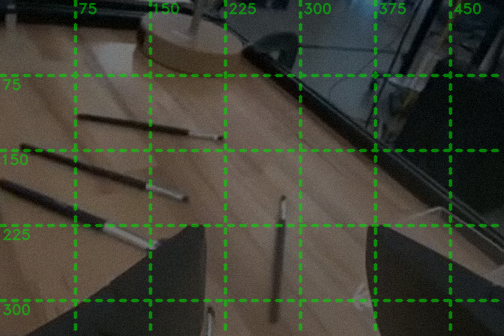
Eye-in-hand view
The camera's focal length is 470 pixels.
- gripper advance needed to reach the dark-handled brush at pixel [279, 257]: 0.215 m
